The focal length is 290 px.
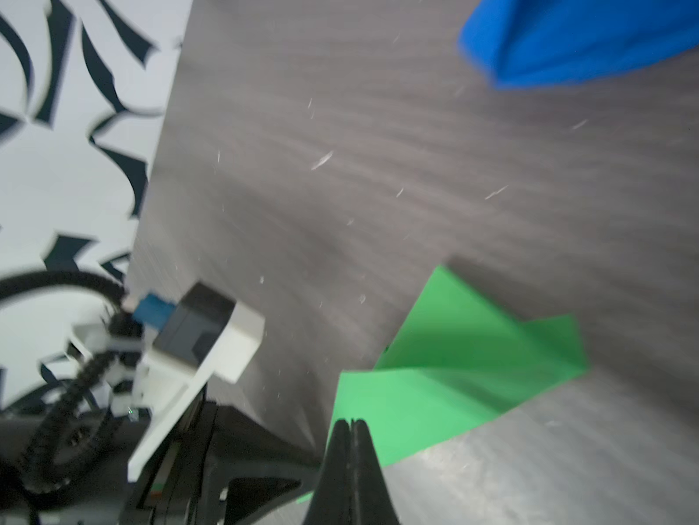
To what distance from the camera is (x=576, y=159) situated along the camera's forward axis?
133 millimetres

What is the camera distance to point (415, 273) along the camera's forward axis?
178 millimetres

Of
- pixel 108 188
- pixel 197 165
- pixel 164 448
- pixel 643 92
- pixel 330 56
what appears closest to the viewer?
pixel 643 92

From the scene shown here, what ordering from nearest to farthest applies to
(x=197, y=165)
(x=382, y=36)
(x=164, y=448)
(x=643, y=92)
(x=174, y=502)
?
1. (x=643, y=92)
2. (x=174, y=502)
3. (x=164, y=448)
4. (x=382, y=36)
5. (x=197, y=165)

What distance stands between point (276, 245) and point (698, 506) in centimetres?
27.1

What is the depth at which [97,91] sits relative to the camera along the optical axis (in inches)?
19.70

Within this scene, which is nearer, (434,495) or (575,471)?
(575,471)

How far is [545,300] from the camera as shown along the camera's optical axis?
0.134 meters

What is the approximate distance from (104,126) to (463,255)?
2.116 feet

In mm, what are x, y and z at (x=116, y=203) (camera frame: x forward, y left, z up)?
(575, 446, 106)

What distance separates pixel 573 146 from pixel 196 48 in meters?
0.526

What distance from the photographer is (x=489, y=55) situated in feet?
0.413

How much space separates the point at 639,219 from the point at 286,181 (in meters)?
0.239

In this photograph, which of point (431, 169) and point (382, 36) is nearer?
point (431, 169)

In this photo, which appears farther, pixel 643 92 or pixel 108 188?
pixel 108 188

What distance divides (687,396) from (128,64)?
0.735m

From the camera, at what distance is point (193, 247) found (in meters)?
0.384

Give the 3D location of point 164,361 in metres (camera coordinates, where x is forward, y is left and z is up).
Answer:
(0.146, 0.091, -0.046)

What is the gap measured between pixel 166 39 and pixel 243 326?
601 mm

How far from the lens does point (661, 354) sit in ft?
0.357

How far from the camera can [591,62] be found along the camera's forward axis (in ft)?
0.371

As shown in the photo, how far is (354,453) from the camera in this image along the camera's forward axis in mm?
76

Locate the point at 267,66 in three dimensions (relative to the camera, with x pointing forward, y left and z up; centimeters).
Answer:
(31.3, 8.6, 19.3)
